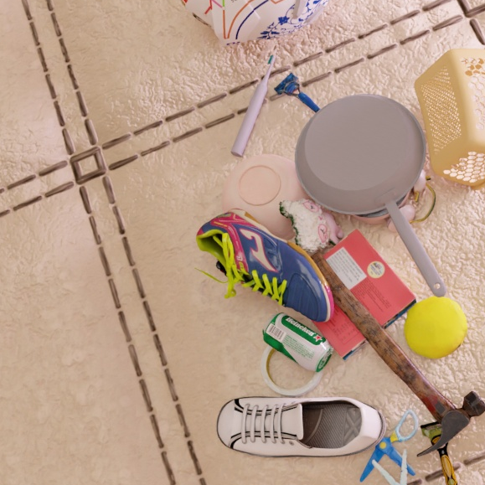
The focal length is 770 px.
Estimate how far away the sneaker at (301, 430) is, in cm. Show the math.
Opposite edges: (215, 427), (386, 427)
True span parallel to the image plane ≈ 24.0 cm
Apparent span = 386 - 215 = 171 px
Distance from the camera = focal length × true span / apparent span = 770 × 24.0 / 171 = 108.1 cm
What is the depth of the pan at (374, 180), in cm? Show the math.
Opposite edges: (296, 170), (446, 287)
True span parallel to the image plane ≈ 28.0 cm
Apparent span = √((446 - 296)² + (287 - 170)²) = 190 px
Distance from the camera = focal length × true span / apparent span = 770 × 28.0 / 190 = 113.5 cm
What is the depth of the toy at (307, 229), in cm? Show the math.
Opposite edges: (299, 199), (324, 249)
True span parallel to the image plane ≈ 8.4 cm
Apparent span = √((324 - 299)² + (249 - 199)²) = 56 px
Distance from the camera = focal length × true span / apparent span = 770 × 8.4 / 56 = 115.5 cm
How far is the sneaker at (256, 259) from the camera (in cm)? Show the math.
Opposite edges: (196, 231), (333, 313)
True span parallel to the image plane ≈ 23.0 cm
Apparent span = √((333 - 196)² + (313 - 231)²) = 160 px
Distance from the camera = focal length × true span / apparent span = 770 × 23.0 / 160 = 110.7 cm
